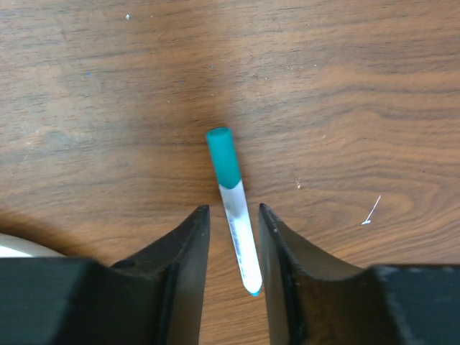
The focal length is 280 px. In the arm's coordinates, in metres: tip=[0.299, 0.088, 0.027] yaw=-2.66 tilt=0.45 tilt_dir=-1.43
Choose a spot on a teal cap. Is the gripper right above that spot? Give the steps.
Teal cap: pixel (225, 157)
Going straight down, the gripper lands at: (230, 202)
Error right in the image ≈ -0.004 m
Error up in the image ≈ 0.028 m
Image right, in the arm's axes = (cos(yaw), sin(yaw)) = (cos(-2.66), sin(-2.66)) = (-0.886, -0.463)
Image up, in the arm's axes = (-sin(yaw), cos(yaw)) = (0.463, -0.886)
Move = error right * image right + error up * image up = -0.004 * (-0.886, -0.463) + 0.028 * (0.463, -0.886) = (0.017, -0.023) m
Target = tip + move = (0.299, 0.088) + (0.017, -0.023) = (0.316, 0.065) m
Distance to move = sqrt(0.017^2 + (-0.023)^2) = 0.029 m
Lined up (within 0.02 m)? 0.029 >= 0.02, so no
